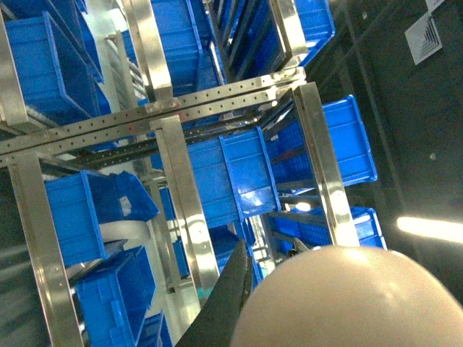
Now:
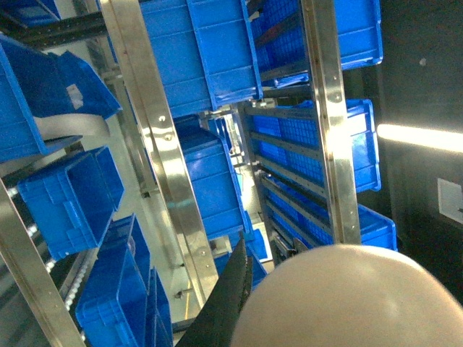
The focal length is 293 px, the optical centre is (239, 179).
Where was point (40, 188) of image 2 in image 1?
[94, 288]
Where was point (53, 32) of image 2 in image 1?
[113, 155]
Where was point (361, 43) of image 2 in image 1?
[358, 166]
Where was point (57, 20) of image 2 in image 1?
[117, 146]
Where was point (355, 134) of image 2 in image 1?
[364, 238]
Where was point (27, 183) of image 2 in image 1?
[84, 283]
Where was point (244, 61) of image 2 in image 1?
[264, 183]
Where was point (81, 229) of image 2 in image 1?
[122, 327]
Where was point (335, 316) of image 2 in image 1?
on the gripper
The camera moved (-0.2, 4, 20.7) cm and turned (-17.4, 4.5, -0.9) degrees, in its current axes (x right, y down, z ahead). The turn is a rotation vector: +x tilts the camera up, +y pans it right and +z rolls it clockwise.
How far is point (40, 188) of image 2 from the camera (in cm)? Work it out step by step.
Match in image 1: (94, 288)
Lens distortion: small
With the camera's turn undone = (94, 288) rotated by (17.4, -4.5, 0.9) degrees = (73, 194)
Parallax in x = 73 − 40 = 33 px
Pixels from centre = 73 − 239 = -166 px
Depth = (focal length × move right − pixels from centre × move ahead) ÷ parallax = (293 × (-0.2) − (-166) × 20.7) ÷ 33 = (-58.6 − (-3436.2)) ÷ 33 = 3377.6 ÷ 33 = 102.4 cm
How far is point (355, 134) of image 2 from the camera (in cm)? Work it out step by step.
Match in image 1: (364, 238)
Lens distortion: small
With the camera's turn undone = (364, 238) rotated by (17.4, -4.5, 0.9) degrees = (336, 149)
Parallax in x = 336 − 355 = -19 px
Pixels from centre = 336 − 239 = 97 px
Depth = (focal length × move right − pixels from centre × move ahead) ÷ parallax = (293 × (-0.2) − 97 × 20.7) ÷ (-19) = (-58.6 − 2007.9) ÷ (-19) = -2066.5 ÷ (-19) = 108.8 cm
